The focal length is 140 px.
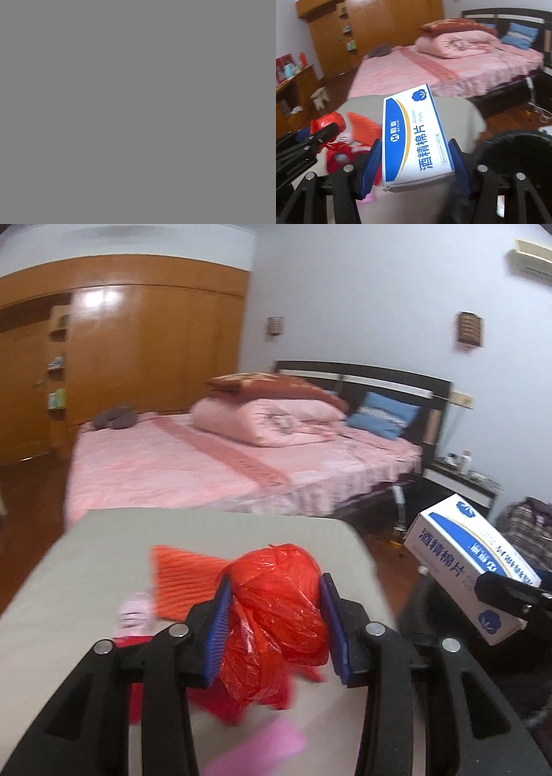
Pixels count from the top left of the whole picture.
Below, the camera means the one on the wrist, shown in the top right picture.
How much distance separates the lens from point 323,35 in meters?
2.728

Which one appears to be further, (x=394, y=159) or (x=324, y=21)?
(x=324, y=21)

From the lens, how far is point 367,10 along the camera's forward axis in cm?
236.4

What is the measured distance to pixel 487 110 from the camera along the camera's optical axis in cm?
100.0

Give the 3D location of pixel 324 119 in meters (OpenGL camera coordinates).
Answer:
(-0.131, -0.012, -0.172)

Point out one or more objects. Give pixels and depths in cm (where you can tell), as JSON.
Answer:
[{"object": "red bag", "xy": [329, 121], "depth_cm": 17.1}, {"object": "black bin", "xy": [528, 170]}]

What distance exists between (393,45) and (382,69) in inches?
87.31

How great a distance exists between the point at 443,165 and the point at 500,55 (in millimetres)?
1362

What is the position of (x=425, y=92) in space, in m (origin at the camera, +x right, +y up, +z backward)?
(0.012, 0.020, -0.143)

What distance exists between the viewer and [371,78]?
102.1 cm

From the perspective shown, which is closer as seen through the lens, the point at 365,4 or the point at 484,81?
the point at 484,81

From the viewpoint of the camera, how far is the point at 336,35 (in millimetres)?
2854

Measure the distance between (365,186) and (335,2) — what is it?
396.6 cm

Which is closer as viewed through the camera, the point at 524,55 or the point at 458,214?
the point at 458,214

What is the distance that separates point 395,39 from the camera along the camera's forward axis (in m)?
2.932

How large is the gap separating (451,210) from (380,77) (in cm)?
96.6

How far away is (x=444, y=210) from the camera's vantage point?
184 mm
